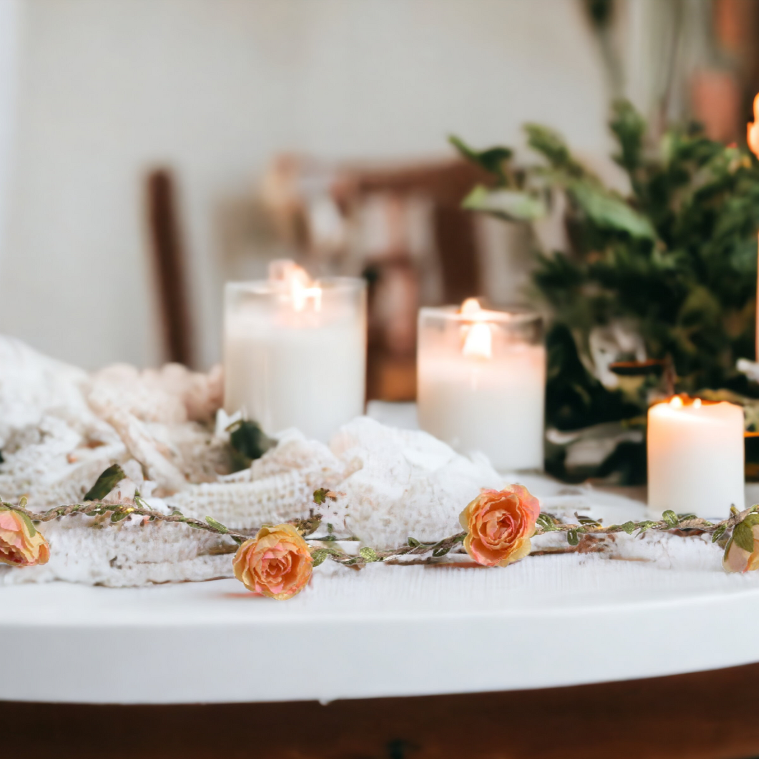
Any idea how wide the white pillar candle @ (295,351) is in centimetres? No need to be exact. Tell me briefly.

Maybe 8 cm.

Would a 2.1 cm slot accommodate the peach colored rose @ (500,525) widthwise? (Y/N)

N

Could you estimate how far the twine garland cord @ (409,548) is from the camera in centimetres? No need to be exact. Tell me briefly.

56 cm from the camera.

What's the overall length of the lit candle flame @ (477,332) in centimetres? No need to be exact. Answer in a sentence.

My estimate is 3 cm.

Distance from the twine garland cord @ (409,548) to the white pillar candle @ (295,351) in centimetres? No need to be exact. Answer in a sentence.

The distance is about 17 cm.

